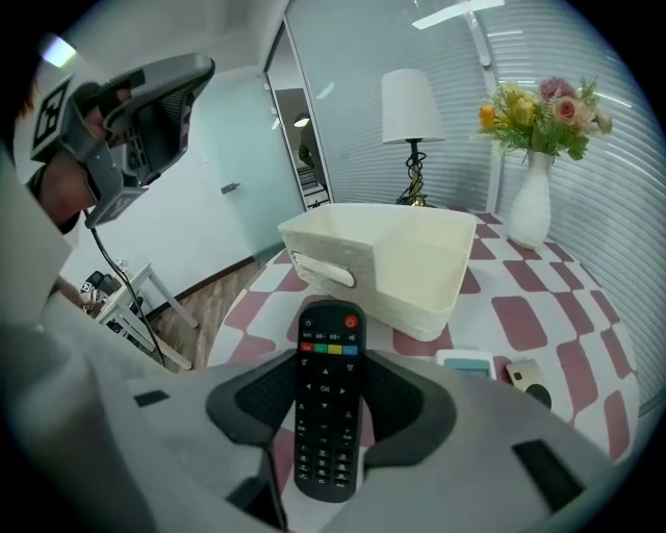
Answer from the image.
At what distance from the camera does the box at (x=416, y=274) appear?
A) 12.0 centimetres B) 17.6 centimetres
B
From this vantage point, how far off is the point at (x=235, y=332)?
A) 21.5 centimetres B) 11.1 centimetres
A
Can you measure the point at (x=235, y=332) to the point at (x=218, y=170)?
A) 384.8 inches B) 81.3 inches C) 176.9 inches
B
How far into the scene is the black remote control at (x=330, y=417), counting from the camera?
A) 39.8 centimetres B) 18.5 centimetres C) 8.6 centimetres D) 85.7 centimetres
C
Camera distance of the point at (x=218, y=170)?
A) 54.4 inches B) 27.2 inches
A
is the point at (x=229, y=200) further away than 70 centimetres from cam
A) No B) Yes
B
